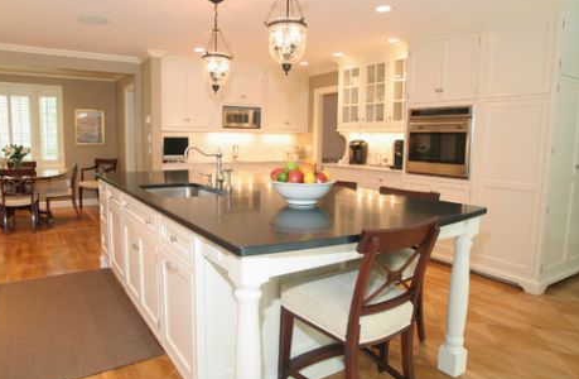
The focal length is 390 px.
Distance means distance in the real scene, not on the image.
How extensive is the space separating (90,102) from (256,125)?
132 inches

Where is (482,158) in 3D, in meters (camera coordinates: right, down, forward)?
(1.82, -0.30, 3.87)

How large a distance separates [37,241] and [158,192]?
284 cm

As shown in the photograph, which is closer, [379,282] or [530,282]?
[379,282]

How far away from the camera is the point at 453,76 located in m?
4.03

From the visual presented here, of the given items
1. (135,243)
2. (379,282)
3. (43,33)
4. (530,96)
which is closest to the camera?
(379,282)

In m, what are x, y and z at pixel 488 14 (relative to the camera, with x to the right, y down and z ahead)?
(1.80, -1.59, 3.66)

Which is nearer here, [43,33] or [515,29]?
[515,29]

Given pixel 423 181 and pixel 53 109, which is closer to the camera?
pixel 423 181

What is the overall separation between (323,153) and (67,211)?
465 cm

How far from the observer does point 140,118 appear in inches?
235

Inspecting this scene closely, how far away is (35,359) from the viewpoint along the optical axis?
2282 mm

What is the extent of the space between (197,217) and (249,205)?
0.43 meters

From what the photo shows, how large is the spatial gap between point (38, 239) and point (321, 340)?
4362 millimetres

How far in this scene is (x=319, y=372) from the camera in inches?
87.5

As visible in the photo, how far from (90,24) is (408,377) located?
4243mm

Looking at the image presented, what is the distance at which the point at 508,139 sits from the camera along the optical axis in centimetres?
369

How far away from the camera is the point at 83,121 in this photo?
7.16 m

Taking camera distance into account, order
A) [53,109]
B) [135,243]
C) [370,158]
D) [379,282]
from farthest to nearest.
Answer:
[53,109] → [370,158] → [135,243] → [379,282]

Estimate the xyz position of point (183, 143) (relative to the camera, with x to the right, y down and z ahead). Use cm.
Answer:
(-161, -70, 584)

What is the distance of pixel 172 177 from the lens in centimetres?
353

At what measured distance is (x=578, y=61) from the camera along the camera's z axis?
355cm

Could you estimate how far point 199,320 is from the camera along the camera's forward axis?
1.75m
